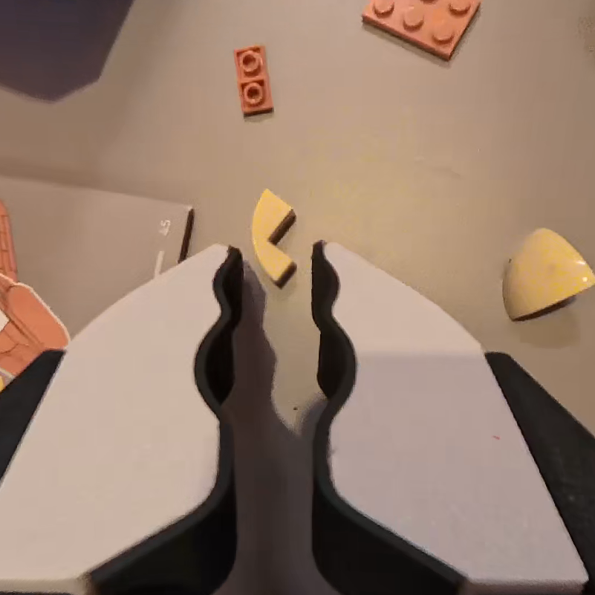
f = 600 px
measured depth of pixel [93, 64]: 16.0 centimetres.
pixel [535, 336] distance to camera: 14.3 centimetres.
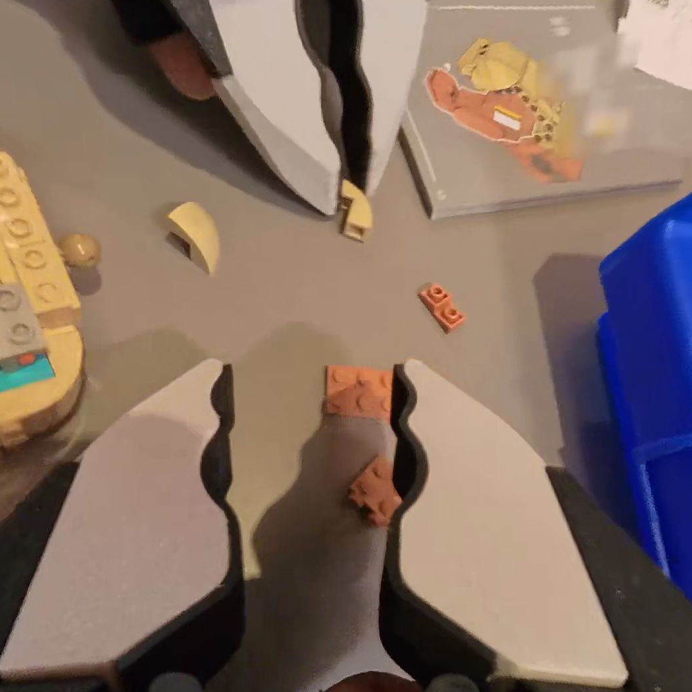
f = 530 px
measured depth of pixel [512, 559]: 7.4 centimetres.
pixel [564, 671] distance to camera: 6.0 centimetres.
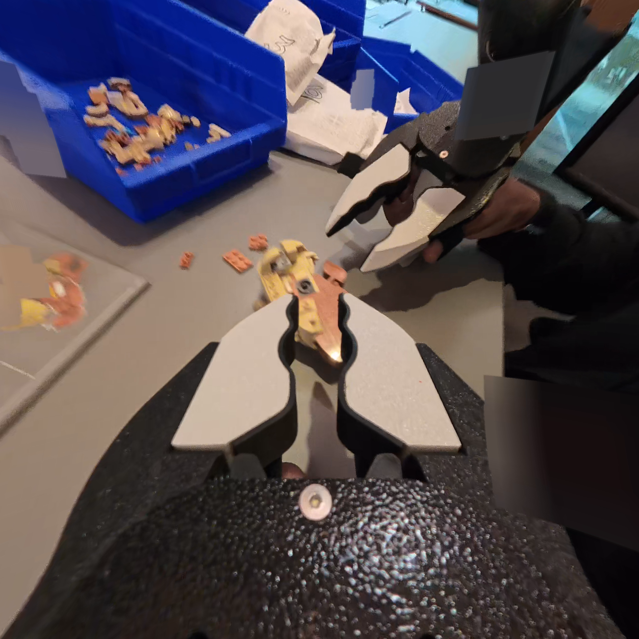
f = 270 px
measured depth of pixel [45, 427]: 16.1 centimetres.
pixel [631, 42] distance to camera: 305.0 centimetres.
